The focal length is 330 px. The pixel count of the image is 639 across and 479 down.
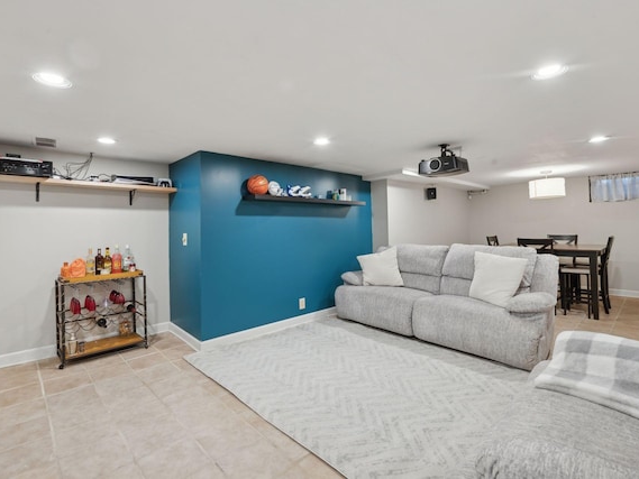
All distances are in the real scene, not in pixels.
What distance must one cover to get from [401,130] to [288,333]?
8.40 ft

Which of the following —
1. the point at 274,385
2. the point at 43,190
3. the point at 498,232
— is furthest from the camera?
the point at 498,232

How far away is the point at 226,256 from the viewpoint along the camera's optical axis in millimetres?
3665

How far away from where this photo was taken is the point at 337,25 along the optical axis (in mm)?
1431

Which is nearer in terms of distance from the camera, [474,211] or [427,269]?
[427,269]

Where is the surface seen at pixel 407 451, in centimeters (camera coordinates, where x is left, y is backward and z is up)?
(-49, -189, -119)

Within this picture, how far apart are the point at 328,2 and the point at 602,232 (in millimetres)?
6865

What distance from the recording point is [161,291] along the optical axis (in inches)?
161

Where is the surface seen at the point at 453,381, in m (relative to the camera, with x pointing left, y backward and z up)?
(-1.08, -2.73, -1.15)

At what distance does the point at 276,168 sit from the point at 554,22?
123 inches

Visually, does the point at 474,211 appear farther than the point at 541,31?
Yes

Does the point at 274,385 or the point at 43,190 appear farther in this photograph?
the point at 43,190

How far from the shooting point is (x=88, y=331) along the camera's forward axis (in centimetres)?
358

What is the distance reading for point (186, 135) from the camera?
2942 millimetres

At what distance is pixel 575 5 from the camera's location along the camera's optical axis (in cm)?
134

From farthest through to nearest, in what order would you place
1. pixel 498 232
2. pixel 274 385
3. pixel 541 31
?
pixel 498 232 → pixel 274 385 → pixel 541 31

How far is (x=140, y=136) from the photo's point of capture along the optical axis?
293 centimetres

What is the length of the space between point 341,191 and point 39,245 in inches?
139

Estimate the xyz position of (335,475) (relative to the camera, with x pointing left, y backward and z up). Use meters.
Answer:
(-0.08, -1.75, -1.23)

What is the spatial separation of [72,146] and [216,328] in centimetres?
229

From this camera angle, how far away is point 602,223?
5.99 metres

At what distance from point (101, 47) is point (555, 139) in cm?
392

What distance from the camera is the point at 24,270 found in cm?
320
